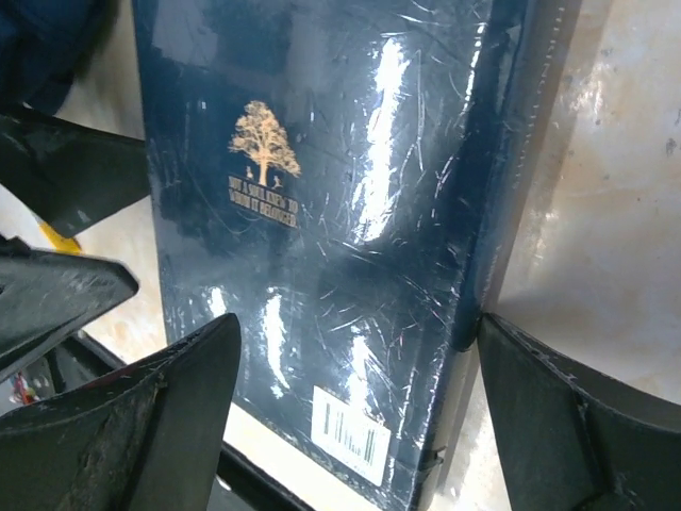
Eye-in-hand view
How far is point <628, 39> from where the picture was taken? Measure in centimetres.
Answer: 10.1 cm
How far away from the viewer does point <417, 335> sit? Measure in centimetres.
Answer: 14.0 cm
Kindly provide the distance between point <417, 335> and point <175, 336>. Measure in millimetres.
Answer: 139 mm
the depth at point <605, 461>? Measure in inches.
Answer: 2.6 in
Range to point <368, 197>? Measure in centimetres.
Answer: 13.5 cm
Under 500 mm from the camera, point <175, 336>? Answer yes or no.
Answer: Yes
